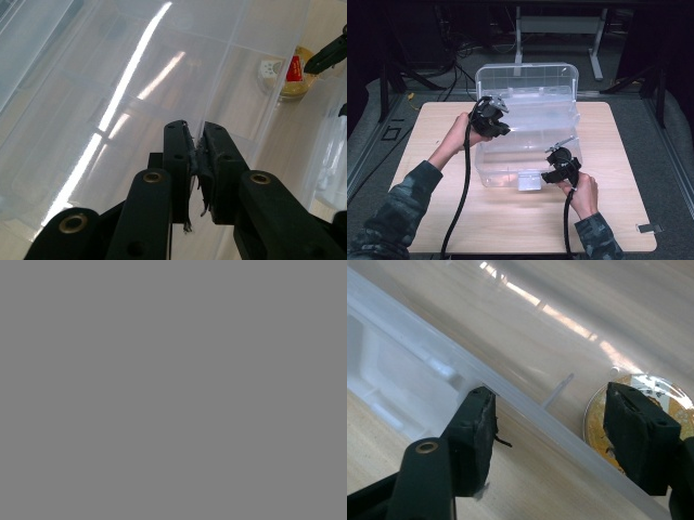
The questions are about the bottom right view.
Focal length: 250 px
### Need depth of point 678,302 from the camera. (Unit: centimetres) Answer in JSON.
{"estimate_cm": 19}

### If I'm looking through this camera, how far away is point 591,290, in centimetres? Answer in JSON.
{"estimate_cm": 20}

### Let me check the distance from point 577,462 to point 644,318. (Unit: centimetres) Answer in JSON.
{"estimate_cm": 12}

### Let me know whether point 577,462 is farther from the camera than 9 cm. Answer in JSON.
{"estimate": true}

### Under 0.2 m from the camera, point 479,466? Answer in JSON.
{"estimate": true}

